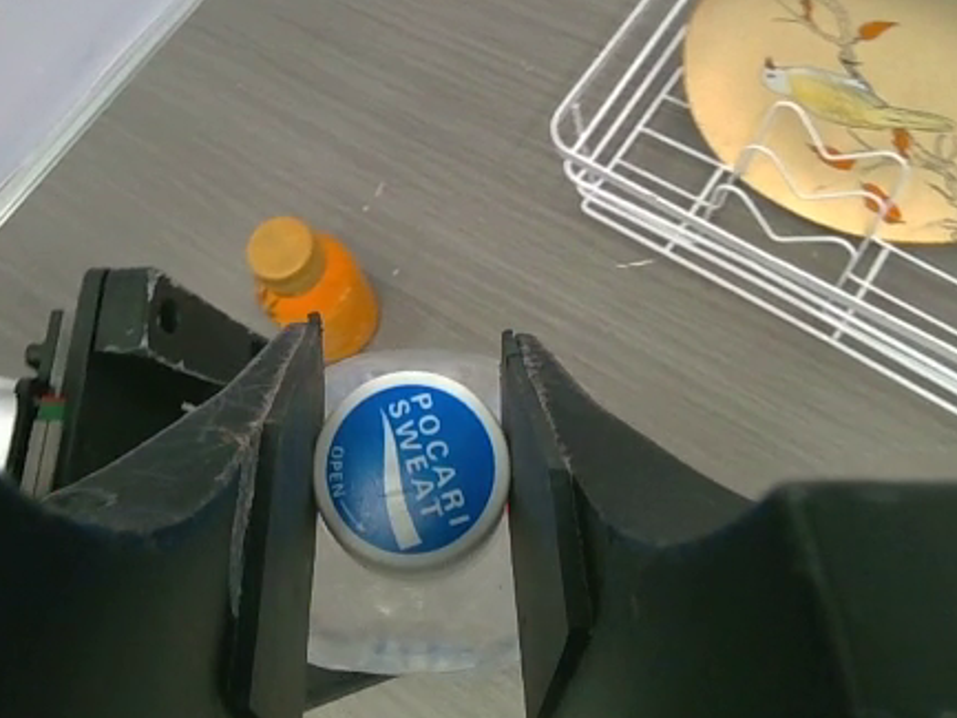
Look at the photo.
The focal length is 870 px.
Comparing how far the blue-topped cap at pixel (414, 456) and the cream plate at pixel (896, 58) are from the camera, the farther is the cream plate.
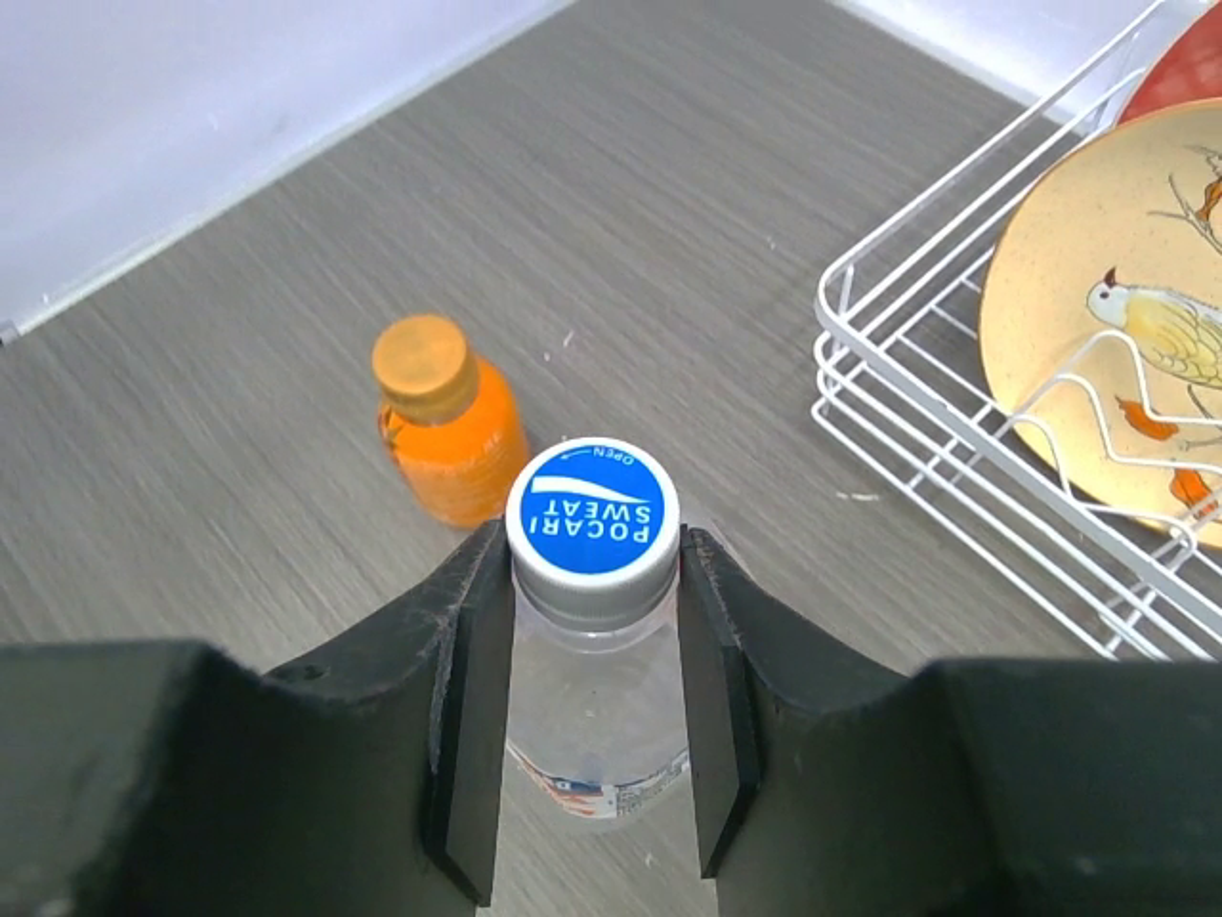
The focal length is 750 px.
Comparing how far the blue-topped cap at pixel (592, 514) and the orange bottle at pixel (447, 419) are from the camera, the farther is the orange bottle.
